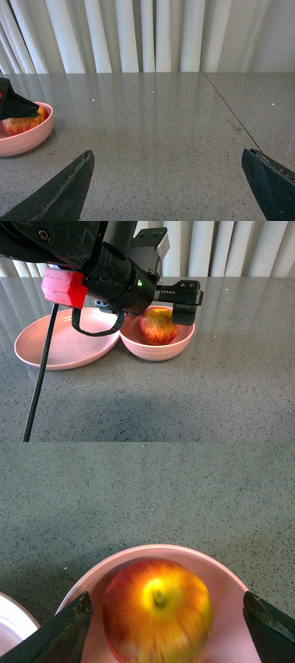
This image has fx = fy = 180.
(1) How far apart sideways are the gripper tips and the bowl seen at (x=23, y=140), and in what direction? A rough figure will do. Reply in plain English.
Solution: 0.20 m left.
(2) What distance along the pointing axis separates the jaws from the bowl seen at (x=23, y=140)? A rough figure will do. Reply in plain English.
Solution: Still 0.15 m.
